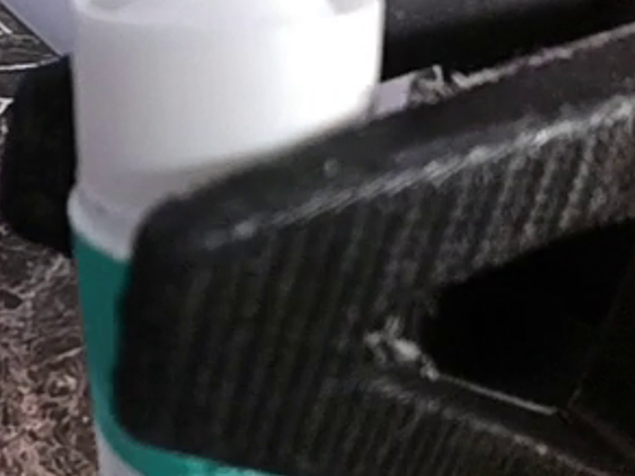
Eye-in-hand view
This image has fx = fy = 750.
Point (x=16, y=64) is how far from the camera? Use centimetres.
64.3 centimetres

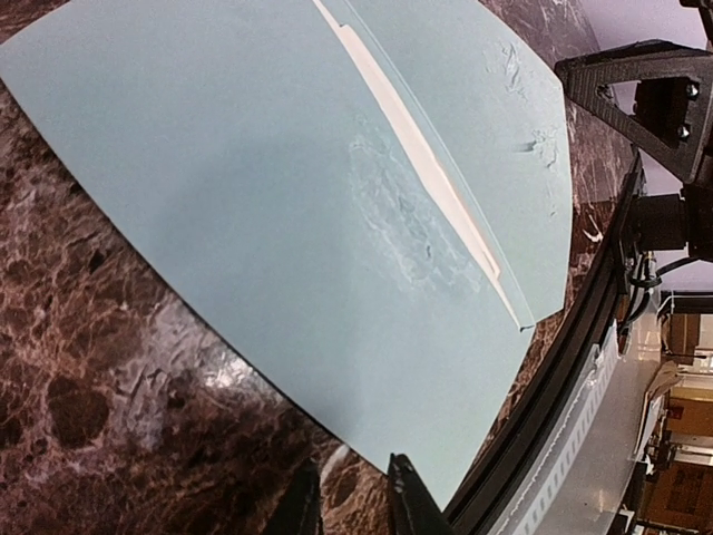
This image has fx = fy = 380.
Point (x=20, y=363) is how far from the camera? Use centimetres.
6.1 centimetres

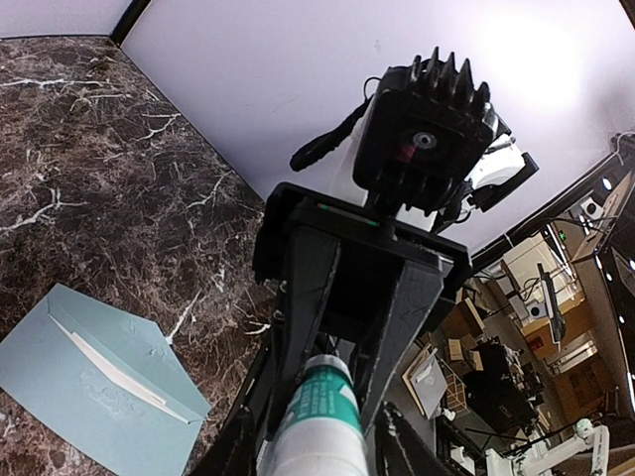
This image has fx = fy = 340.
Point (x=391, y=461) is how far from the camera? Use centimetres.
6.3 centimetres

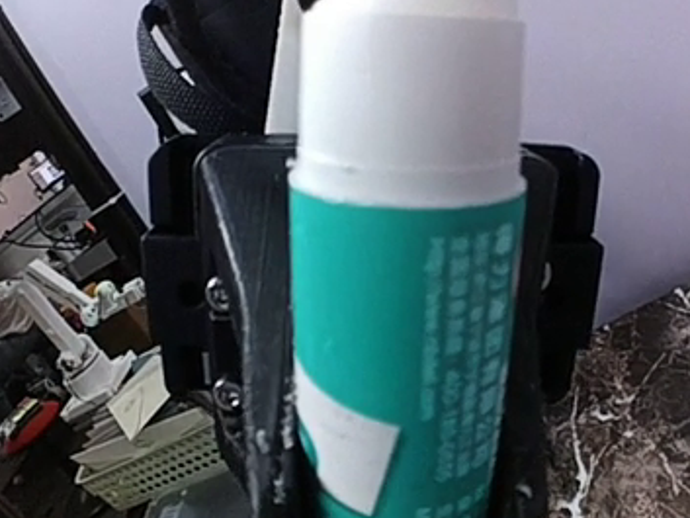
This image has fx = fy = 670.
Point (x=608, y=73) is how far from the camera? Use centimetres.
58.5 centimetres

